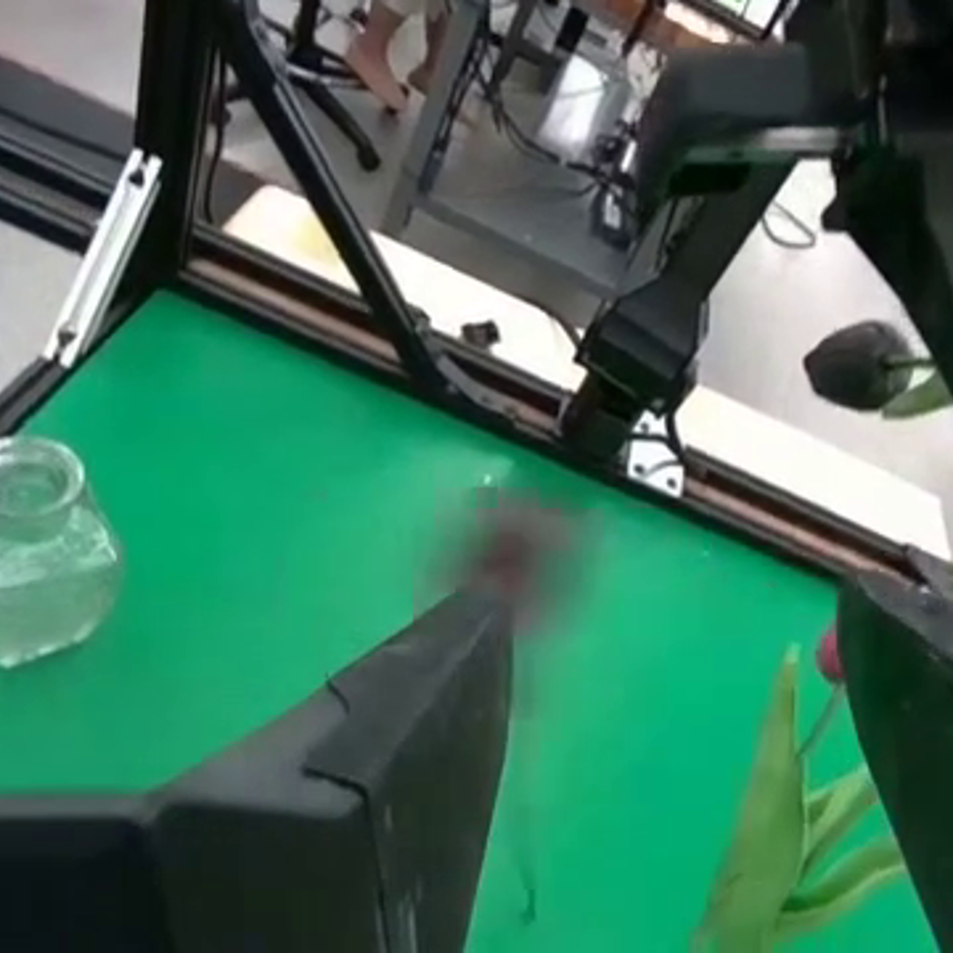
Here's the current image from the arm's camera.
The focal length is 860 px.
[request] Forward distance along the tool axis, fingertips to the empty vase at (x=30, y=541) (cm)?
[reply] 25.5
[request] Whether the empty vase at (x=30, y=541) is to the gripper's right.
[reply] No.
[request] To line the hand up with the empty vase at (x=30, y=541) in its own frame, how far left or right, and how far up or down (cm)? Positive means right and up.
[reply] (-25.9, -11.1)
